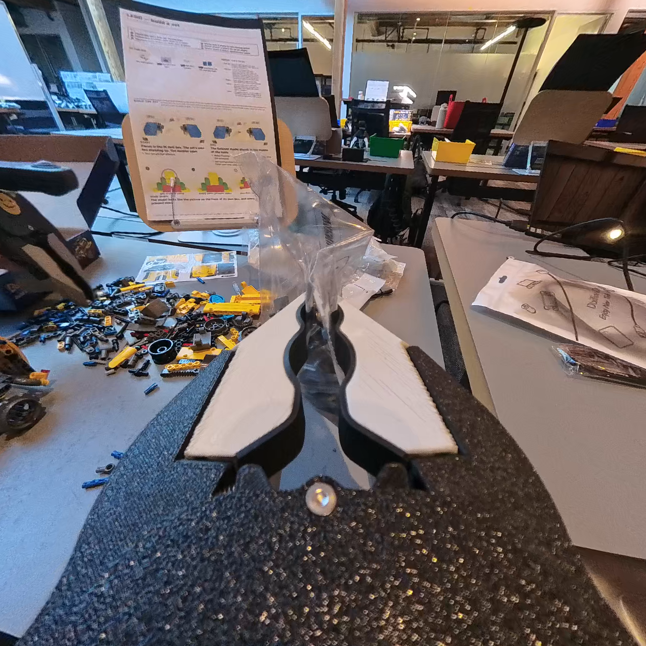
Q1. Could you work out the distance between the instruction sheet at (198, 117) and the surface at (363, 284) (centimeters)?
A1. 49.5 centimeters

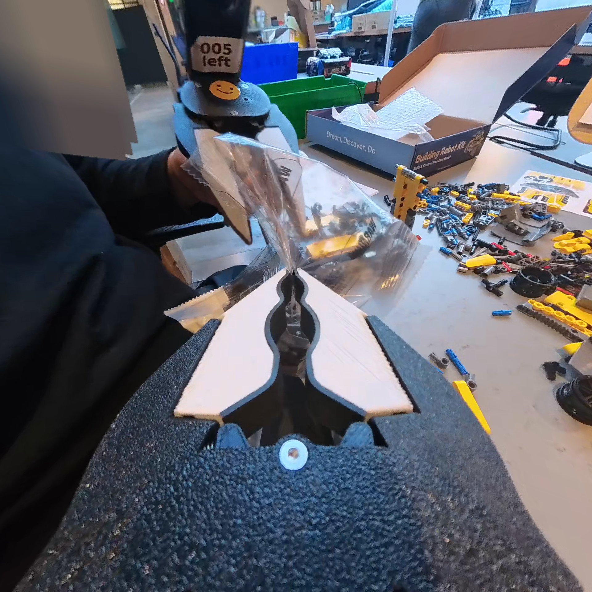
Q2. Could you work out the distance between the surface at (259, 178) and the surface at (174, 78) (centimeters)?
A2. 555.4 centimeters

